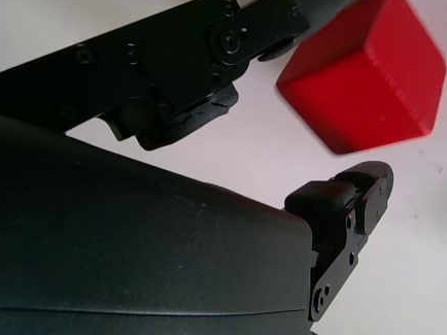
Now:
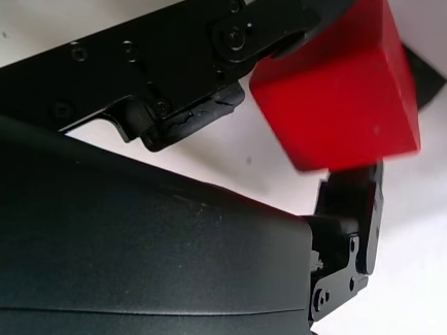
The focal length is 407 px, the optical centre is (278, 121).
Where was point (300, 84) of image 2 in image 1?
moved
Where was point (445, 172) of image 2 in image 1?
out of view
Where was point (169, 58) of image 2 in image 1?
on the gripper
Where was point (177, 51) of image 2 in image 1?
on the gripper
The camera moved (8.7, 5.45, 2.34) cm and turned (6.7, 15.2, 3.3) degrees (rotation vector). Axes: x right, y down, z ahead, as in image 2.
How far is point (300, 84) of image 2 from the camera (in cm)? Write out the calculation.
In image 1: it moved, so can't triangulate
Estimated depth ≈ 12.3 cm
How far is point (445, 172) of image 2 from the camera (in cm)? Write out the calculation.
In image 1: out of view, so can't triangulate
Estimated depth ≈ 20.6 cm
